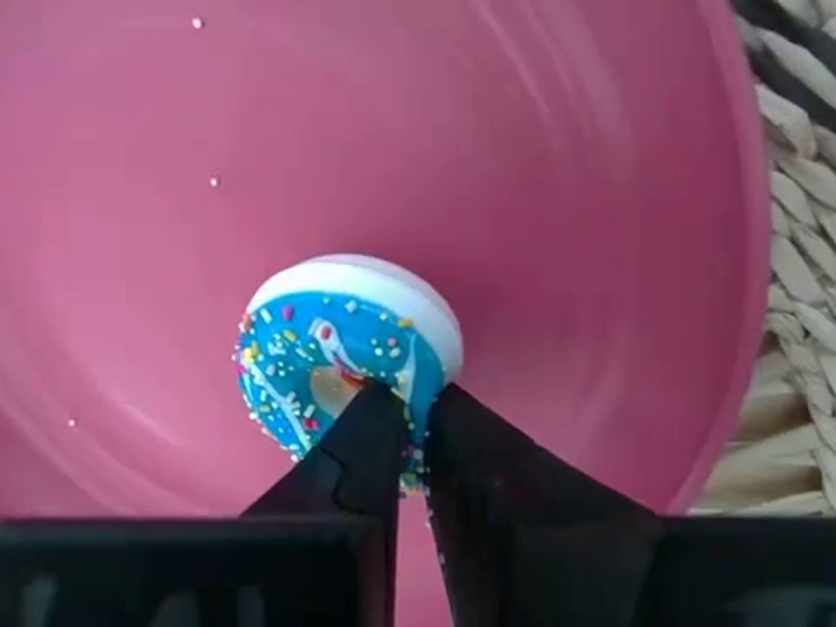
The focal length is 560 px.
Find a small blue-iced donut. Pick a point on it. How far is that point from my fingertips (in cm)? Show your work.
Where the fingertips would meet: at (403, 407), depth ≈ 10.9 cm
Small blue-iced donut: at (345, 323), depth ≈ 10.2 cm
Ahead = object depth - fingertip depth = 10.2 - 10.9 = -0.7 cm
Right of the fingertips ≈ -1.1 cm
Down from the fingertips ≈ -1.6 cm
Total distance = √(ahead² + right² + down²) = √((-0.7)² + (-1.1)² + (-1.6)²) = 2.1 cm
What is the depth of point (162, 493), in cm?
15.7
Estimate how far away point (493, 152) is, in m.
0.096
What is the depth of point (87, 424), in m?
0.156
